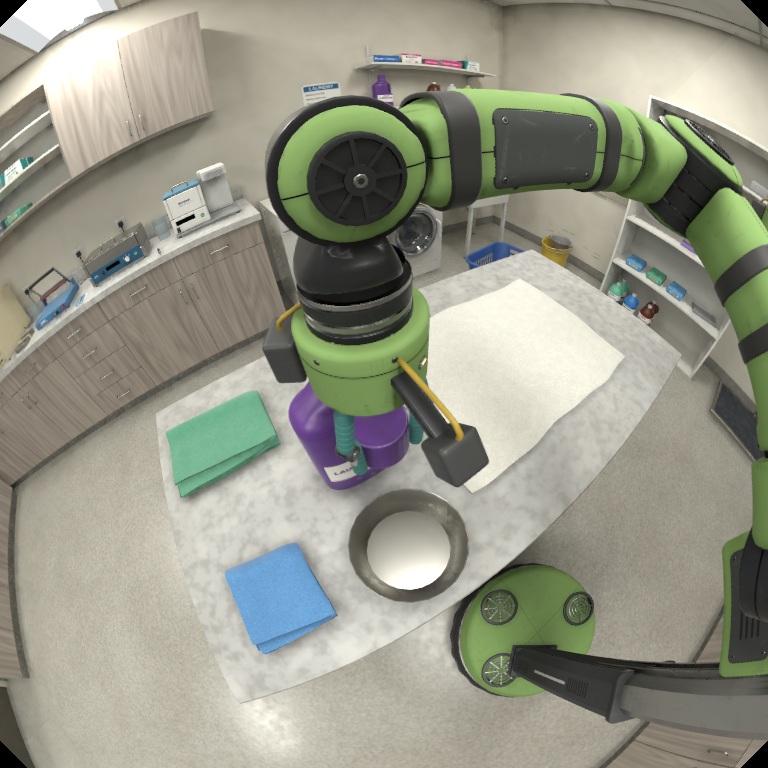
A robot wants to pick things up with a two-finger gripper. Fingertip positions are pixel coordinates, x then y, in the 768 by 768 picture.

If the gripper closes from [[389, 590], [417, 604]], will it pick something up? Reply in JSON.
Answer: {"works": false, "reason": "finger_hits_object"}

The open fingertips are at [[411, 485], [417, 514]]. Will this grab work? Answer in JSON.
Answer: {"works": true}

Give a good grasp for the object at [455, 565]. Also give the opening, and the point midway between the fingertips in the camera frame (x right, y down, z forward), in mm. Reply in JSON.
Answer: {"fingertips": [[422, 578], [425, 611]], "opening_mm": 52, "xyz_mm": [59, 312, 393]}

